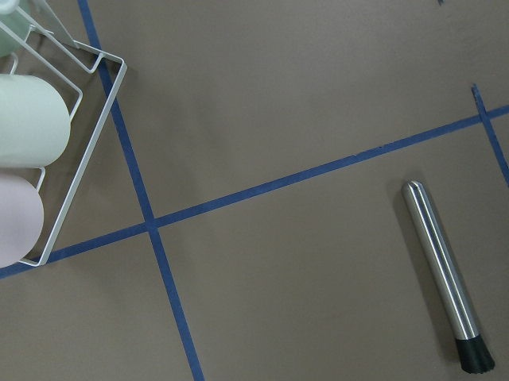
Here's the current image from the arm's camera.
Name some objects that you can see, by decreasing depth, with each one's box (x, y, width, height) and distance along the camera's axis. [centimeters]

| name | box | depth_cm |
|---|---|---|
| white wire rack | [0, 0, 127, 267] | 39.2 |
| silver metal muddler | [402, 181, 93, 192] | 38.7 |

